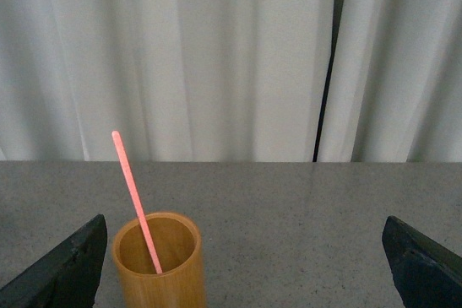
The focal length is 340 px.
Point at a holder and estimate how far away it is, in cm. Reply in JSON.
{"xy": [164, 305], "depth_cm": 27.1}
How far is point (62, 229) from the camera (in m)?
0.49
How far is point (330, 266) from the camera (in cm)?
42.3
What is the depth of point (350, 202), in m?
0.53
